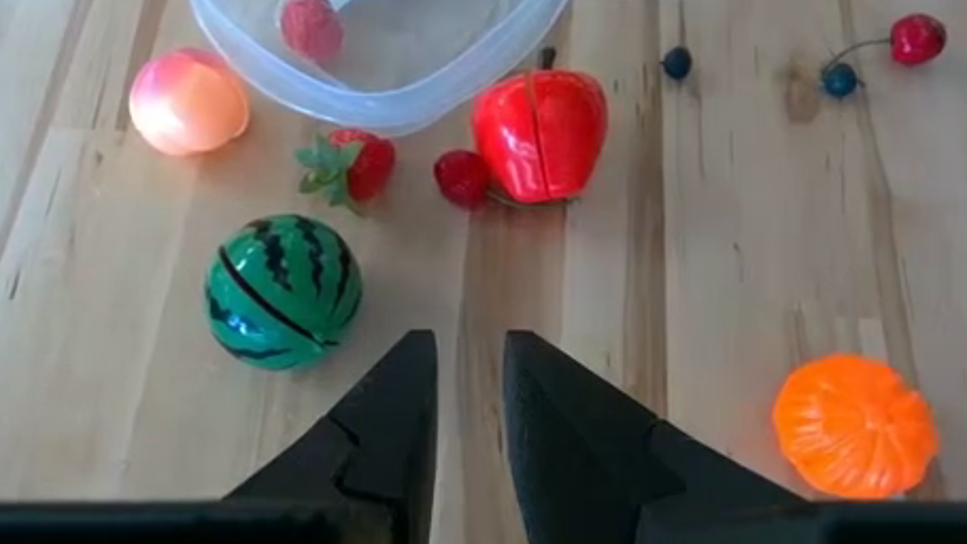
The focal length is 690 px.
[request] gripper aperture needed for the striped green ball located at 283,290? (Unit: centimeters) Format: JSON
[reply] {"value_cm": 6.0}
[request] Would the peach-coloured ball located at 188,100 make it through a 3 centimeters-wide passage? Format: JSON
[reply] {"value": false}
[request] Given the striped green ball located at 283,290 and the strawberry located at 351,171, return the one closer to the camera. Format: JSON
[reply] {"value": "striped green ball"}
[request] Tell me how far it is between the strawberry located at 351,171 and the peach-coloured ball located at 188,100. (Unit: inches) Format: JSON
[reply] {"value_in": 3.2}
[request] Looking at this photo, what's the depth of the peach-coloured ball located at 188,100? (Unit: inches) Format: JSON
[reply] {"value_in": 12.2}
